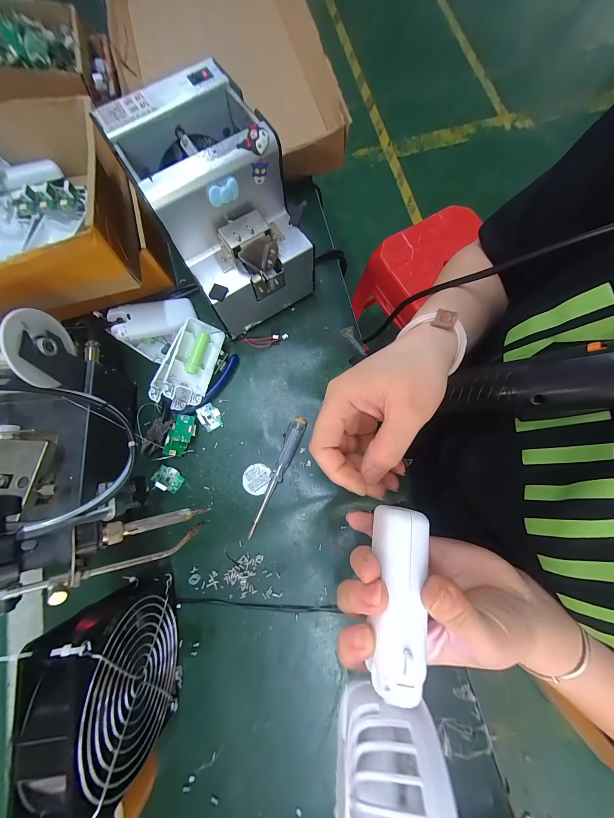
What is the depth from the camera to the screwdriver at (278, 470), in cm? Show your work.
Opposite edges: (301, 416), (249, 539)
Physical span across the line of sight ≈ 14.9 cm
Span in the image = sqrt((301 - 249)^2 + (539 - 416)^2) = 134 px
Focal length ≈ 280 px
Depth = focal length * physical span / span in the image = 280 * 14.9 / 134 = 31.1 cm
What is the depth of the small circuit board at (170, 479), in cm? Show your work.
Opposite edges: (156, 471), (179, 488)
Physical span across the line of sight ≈ 3.3 cm
Span in the image = sqrt((179 - 156)^2 + (488 - 471)^2) = 29 px
Depth = focal length * physical span / span in the image = 280 * 3.3 / 29 = 31.9 cm
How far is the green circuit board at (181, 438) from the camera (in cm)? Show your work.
Opposite edges: (192, 416), (168, 456)
Physical span across the line of sight ≈ 5.4 cm
Span in the image = sqrt((192 - 168)^2 + (456 - 416)^2) = 47 px
Depth = focal length * physical span / span in the image = 280 * 5.4 / 47 = 32.2 cm
